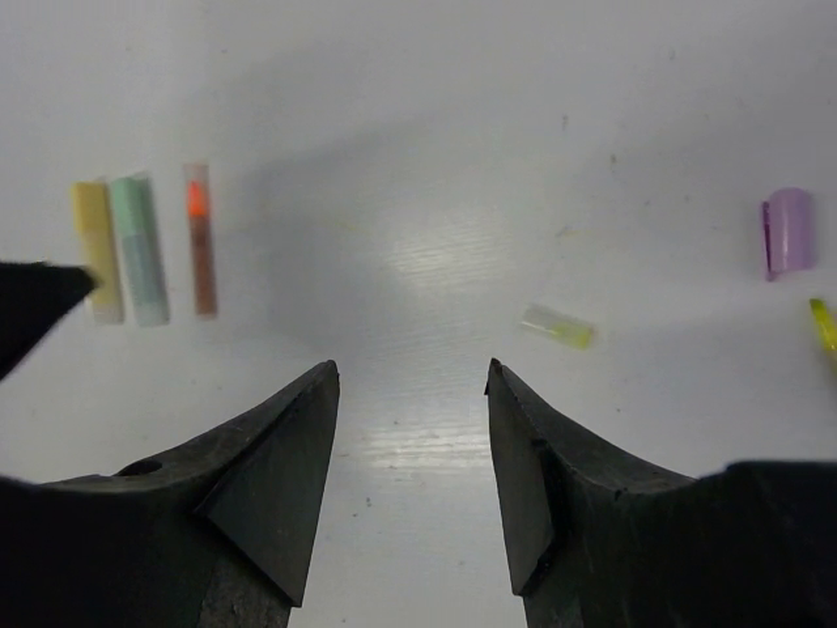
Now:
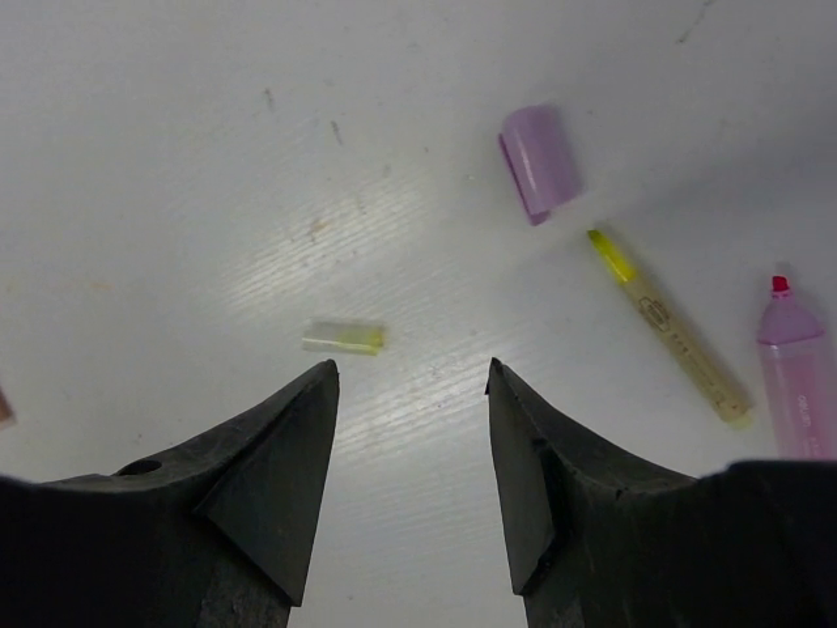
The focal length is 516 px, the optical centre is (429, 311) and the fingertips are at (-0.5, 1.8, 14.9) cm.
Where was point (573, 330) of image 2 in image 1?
[768, 377]
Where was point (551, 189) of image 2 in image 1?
[800, 255]
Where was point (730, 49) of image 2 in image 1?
out of view
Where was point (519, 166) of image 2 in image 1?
[776, 231]
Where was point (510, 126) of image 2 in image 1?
[780, 198]
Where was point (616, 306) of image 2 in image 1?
[814, 367]
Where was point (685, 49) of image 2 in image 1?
out of view
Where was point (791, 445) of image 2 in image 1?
out of view
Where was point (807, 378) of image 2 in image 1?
out of view
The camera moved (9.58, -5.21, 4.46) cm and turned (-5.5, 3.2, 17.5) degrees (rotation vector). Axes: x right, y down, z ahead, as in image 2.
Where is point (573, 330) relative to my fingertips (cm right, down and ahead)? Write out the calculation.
Match in image 1: (768, 377)
Lens distortion: small
Corrected for the turn = (768, 377) rotated by (5.5, -3.2, -17.5) degrees = (726, 229)
Parallax in x = 726 - 573 = 153 px
Pixels from centre = 726 - 429 = 297 px
Depth = (focal length × move right - pixels from centre × move ahead) / parallax = (516 × 9.58 - 297 × 4.46) / 153 = (4943.28 - 1324.62) / 153 = 3618.66 / 153 = 23.7 cm
Right of the camera = (x - centre x) × depth / focal length = (573 - 429) × 23.7 / 516 = 6.6 cm
Down from the camera = (y - centre y) × depth / focal length = (330 - 311) × 23.7 / 516 = 0.9 cm
From the fingertips = (right, down, depth) - fingertips = (6.6, 0.9, 23.7) - (-0.5, 1.8, 14.9) = (7.1, -0.9, 8.8) cm
Between the fingers? no
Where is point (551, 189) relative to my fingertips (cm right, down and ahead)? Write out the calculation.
Match in image 1: (800, 255)
Lens distortion: small
Corrected for the turn = (800, 255) rotated by (5.5, -3.2, -17.5) degrees = (726, 104)
Parallax in x = 726 - 551 = 175 px
Pixels from centre = 726 - 429 = 297 px
Depth = (focal length × move right - pixels from centre × move ahead) / parallax = (516 × 9.58 - 297 × 4.46) / 175 = (4943.28 - 1324.62) / 175 = 3618.66 / 175 = 20.7 cm
Right of the camera = (x - centre x) × depth / focal length = (551 - 429) × 20.7 / 516 = 4.9 cm
Down from the camera = (y - centre y) × depth / focal length = (189 - 311) × 20.7 / 516 = -4.9 cm
From the fingertips = (right, down, depth) - fingertips = (4.9, -4.9, 20.7) - (-0.5, 1.8, 14.9) = (5.4, -6.7, 5.8) cm
Between the fingers? no
